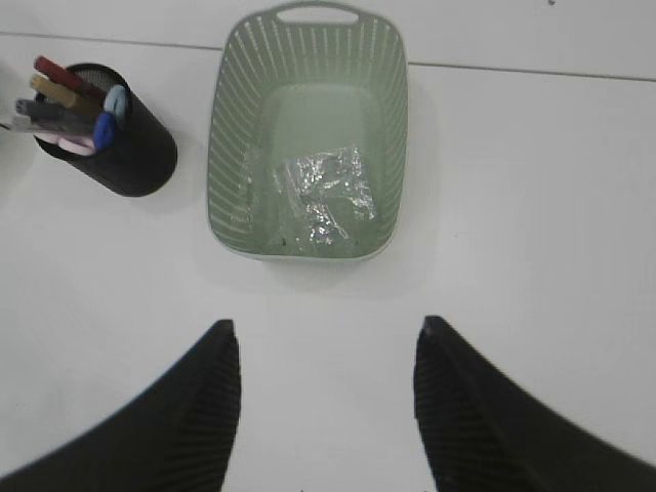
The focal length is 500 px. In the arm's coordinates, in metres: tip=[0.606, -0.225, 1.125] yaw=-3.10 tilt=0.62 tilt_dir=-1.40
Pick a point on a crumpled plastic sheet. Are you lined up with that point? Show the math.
Crumpled plastic sheet: at (323, 196)
Spot straight below the gripper: (352, 324)
Offset right in the picture ≈ -0.024 m
Offset up in the picture ≈ 0.117 m
Picture right, in the arm's axes = (cos(yaw), sin(yaw)) = (cos(-3.10), sin(-3.10)) = (-0.999, -0.042)
Picture up, in the arm's axes = (-sin(yaw), cos(yaw)) = (0.042, -0.999)
Move = offset right × picture right + offset up × picture up = -0.024 × (-0.999, -0.042) + 0.117 × (0.042, -0.999) = (0.029, -0.116) m
New position = tip + move = (0.606, -0.225) + (0.029, -0.116) = (0.635, -0.341) m
Length of the move = √(0.029² + (-0.116)²) = 0.120 m
Lined up (within 0.02 m)? 0.120 ≥ 0.02, so no
